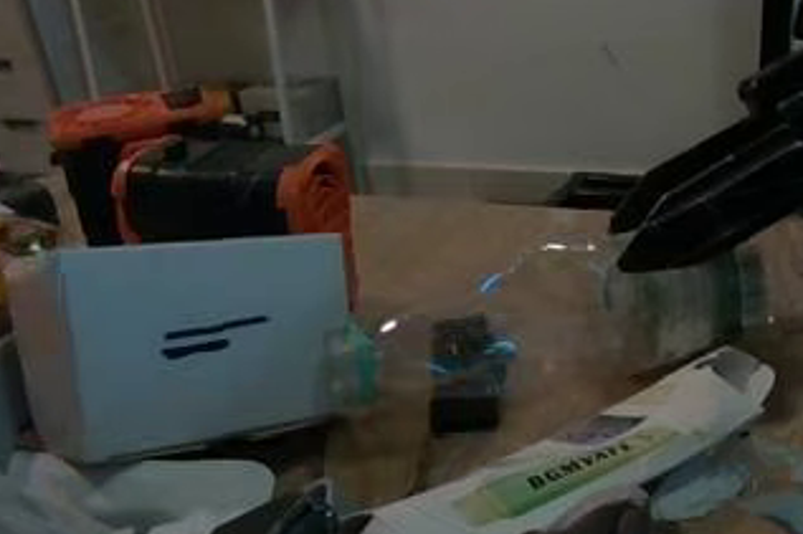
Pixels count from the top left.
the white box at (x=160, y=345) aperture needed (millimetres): 66
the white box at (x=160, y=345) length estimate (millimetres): 105
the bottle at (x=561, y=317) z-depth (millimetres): 412
